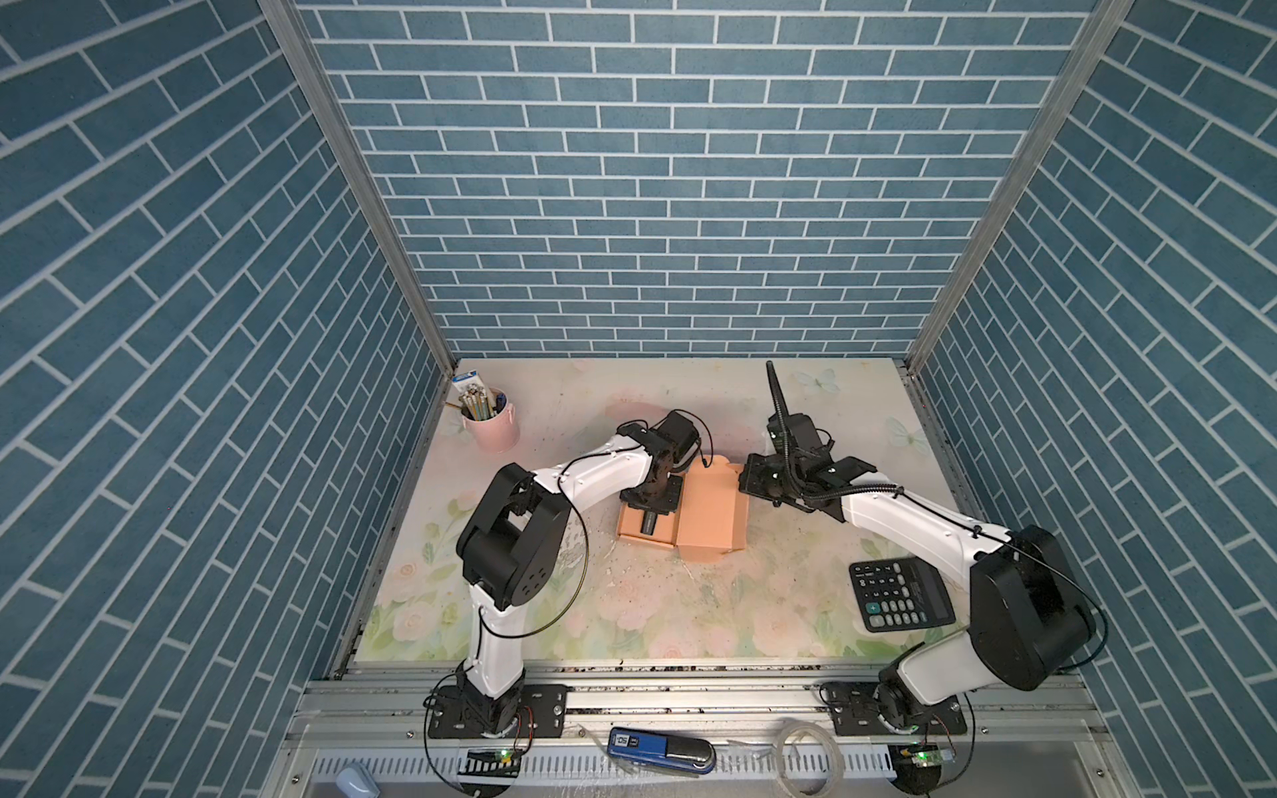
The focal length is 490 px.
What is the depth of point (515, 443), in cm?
107.8
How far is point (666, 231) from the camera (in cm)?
99.6
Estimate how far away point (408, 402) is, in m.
1.101
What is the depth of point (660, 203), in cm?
94.6
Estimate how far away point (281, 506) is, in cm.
71.8
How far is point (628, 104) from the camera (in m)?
0.817
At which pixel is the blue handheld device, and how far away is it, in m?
(628, 745), 0.692 m
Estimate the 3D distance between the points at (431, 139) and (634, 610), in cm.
89.6
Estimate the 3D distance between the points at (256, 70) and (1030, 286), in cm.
127.2
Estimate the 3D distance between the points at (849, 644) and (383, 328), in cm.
106.3
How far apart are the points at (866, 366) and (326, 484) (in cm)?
118.5
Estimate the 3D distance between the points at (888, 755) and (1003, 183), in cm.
99.6
